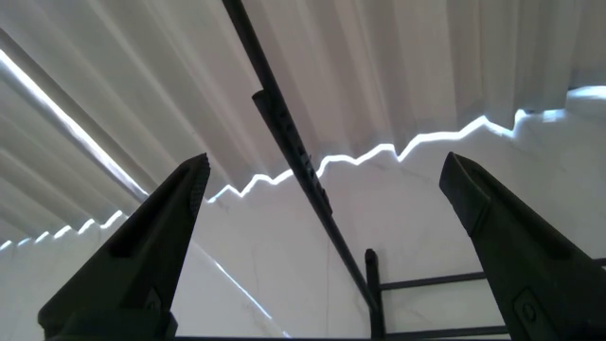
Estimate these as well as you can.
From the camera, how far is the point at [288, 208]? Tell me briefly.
Depth: 49.0 inches.
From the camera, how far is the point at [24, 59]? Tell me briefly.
Depth: 41.7 inches.
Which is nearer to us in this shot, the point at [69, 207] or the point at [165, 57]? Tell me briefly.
The point at [165, 57].
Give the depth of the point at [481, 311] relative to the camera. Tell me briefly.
30.6 inches from the camera.
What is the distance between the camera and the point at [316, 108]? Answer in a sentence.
I'd estimate 48.8 inches.
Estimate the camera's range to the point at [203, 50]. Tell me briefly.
41.7 inches.
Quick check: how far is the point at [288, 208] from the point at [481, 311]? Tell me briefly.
28.4 inches or so.
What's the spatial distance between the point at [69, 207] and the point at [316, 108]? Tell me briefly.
Looks like 54.8 inches.
